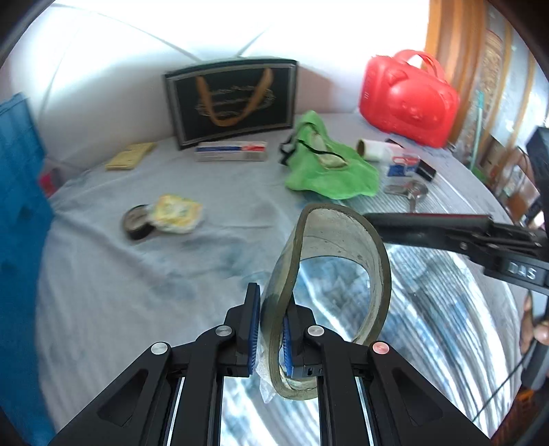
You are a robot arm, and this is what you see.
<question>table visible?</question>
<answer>yes</answer>
